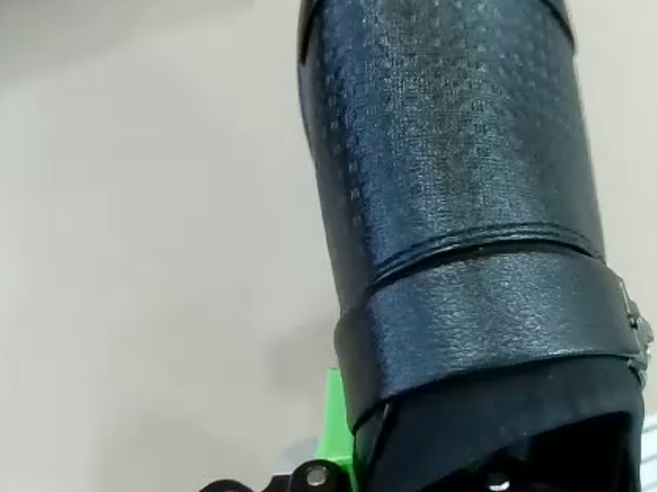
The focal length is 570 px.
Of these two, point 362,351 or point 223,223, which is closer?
point 362,351

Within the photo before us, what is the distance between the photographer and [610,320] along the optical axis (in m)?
0.10

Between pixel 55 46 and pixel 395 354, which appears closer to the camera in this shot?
pixel 395 354

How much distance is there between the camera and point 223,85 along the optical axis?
291mm

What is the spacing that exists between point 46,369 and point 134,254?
0.308ft

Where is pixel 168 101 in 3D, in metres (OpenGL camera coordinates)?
(-0.087, 0.078, -0.293)

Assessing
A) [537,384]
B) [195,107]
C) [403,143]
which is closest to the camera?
[537,384]

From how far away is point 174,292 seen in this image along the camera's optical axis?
301mm

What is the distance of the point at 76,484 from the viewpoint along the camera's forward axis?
12.30 inches

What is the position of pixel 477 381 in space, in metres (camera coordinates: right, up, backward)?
(0.025, -0.023, -0.092)

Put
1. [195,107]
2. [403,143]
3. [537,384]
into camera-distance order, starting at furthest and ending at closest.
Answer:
[195,107] > [403,143] > [537,384]

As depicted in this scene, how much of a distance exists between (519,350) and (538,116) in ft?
0.16

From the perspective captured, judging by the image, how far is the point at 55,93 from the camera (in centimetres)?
29.6

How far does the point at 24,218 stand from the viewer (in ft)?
0.99

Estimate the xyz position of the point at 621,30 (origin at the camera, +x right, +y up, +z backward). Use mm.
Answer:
(165, 123, -277)

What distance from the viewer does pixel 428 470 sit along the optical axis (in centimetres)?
9.1

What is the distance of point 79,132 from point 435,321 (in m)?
0.27

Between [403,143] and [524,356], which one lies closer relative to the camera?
[524,356]

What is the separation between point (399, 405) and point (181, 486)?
0.854 feet

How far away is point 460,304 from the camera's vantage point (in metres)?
0.10

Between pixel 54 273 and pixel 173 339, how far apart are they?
0.268ft

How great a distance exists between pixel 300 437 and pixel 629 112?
0.26 m

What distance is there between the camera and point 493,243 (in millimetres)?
101
